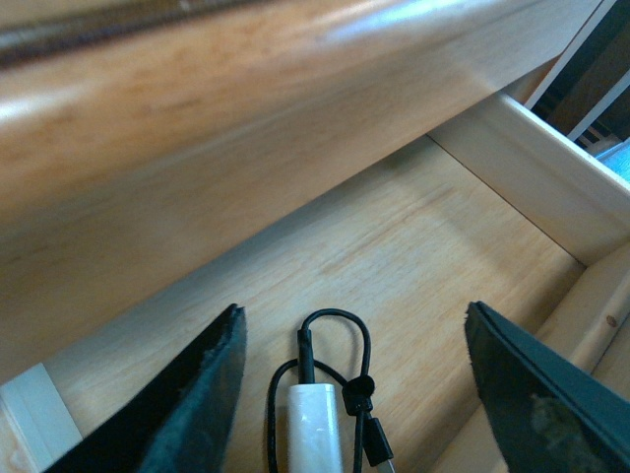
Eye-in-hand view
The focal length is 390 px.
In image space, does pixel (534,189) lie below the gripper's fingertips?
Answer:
No.
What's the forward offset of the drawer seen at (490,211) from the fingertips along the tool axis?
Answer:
8.4 inches.
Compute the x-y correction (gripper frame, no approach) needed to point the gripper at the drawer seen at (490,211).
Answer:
5.3 inches to the right / 2.9 inches down.
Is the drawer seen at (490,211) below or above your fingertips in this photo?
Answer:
Above.
